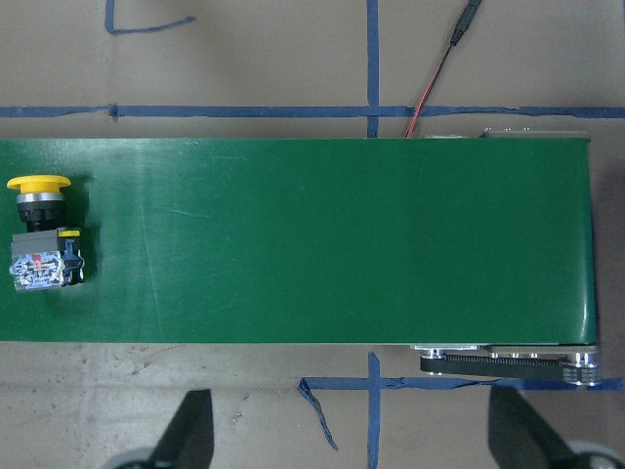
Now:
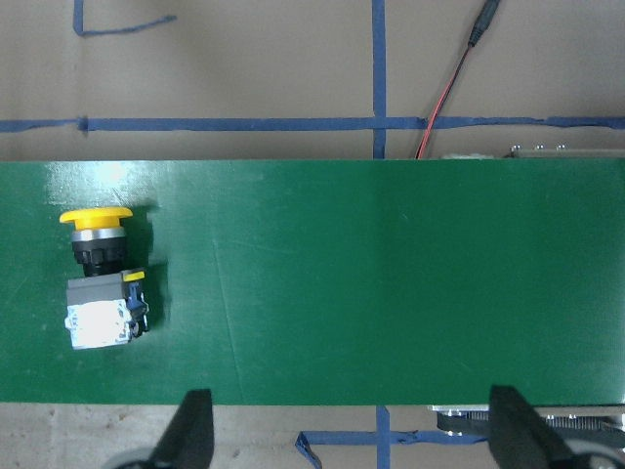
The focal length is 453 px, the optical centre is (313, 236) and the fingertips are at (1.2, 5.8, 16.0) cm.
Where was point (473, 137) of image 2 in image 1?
[454, 123]
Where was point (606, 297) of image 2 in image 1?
[567, 254]
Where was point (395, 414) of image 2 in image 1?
[384, 363]
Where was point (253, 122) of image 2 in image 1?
[262, 110]
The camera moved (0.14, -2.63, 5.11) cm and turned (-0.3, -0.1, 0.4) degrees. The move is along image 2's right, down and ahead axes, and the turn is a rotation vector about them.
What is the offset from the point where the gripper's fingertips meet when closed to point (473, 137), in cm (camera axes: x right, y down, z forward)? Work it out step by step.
In image 1: (454, 123)
Lens distortion: small
Without the rotation = (454, 123) rotated by (0.3, 0.1, -0.4) degrees = (454, 119)
Parallax in x = 454 - 473 = -19 px
Pixels from centre = 454 - 313 = 141 px
Depth = (focal length · move right - pixels from centre · move ahead) / parallax = (453 · 0.14 - 141 · 5.11) / (-19) = (63.42 - 720.51) / (-19) = -657.09 / (-19) = 34.6 cm
Right of the camera = (x - centre x) · depth / focal length = (473 - 313) · 34.6 / 453 = 12.2 cm
Down from the camera = (y - centre y) · depth / focal length = (137 - 236) · 34.6 / 453 = -7.6 cm
Offset = (right, down, depth) - fingertips = (12.2, -7.6, 34.6) - (1.2, 5.8, 16.0) = (11.0, -13.4, 18.6) cm
Between the fingers? no
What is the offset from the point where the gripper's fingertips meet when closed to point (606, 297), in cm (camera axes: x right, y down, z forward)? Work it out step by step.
In image 1: (567, 254)
Lens distortion: small
Without the rotation = (567, 254) rotated by (0.3, 0.1, -0.4) degrees = (568, 250)
Parallax in y = 250 - 297 = -47 px
Pixels from centre = 250 - 236 = 14 px
Depth = (focal length · move down - pixels from centre · move ahead) / parallax = (453 · (-2.63) - 14 · 5.11) / (-47) = (-1191.39 - 71.54) / (-47) = -1262.93 / (-47) = 26.9 cm
Right of the camera = (x - centre x) · depth / focal length = (606 - 313) · 26.9 / 453 = 17.4 cm
Down from the camera = (y - centre y) · depth / focal length = (297 - 236) · 26.9 / 453 = 3.6 cm
Offset = (right, down, depth) - fingertips = (17.4, 3.6, 26.9) - (1.2, 5.8, 16.0) = (16.2, -2.2, 10.9) cm
Between the fingers? no
